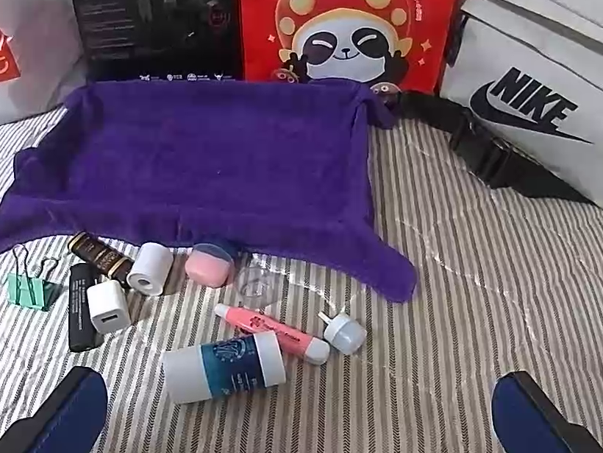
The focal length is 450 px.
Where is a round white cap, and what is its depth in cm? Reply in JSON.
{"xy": [346, 334], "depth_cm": 29.8}
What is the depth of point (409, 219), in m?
0.394
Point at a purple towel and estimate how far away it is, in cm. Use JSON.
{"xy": [264, 169], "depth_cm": 42.7}
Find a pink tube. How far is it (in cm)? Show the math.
Location: (293, 341)
Opposite edges: (215, 308), (328, 356)
Size in pixels = √((328 − 215)² + (356 − 308)²) = 123 px
Real size ≈ 8.9 cm
Depth = focal length × real size / size in pixels = 450 × 8.9 / 123 = 32.6 cm
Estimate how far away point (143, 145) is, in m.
0.455
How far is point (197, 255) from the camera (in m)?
0.342
